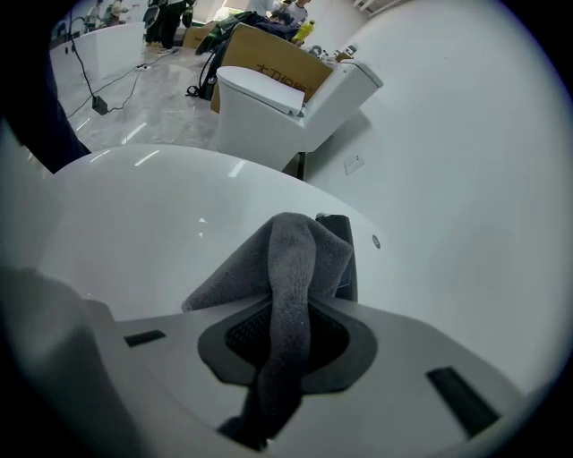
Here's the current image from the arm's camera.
In the real scene, point (295, 119) and point (327, 212) are separated by 20 inches, point to point.
Of point (363, 222) and point (359, 149), nearest the camera position is point (363, 222).
The range from the camera to point (295, 119) is 18 inches.
Of the two, point (267, 120) and point (327, 212), the farther is point (267, 120).
Seen from the camera, point (270, 145) lies at a depth of 23 inches.
From the viewpoint of this photo, point (382, 198) is 12 inches away.
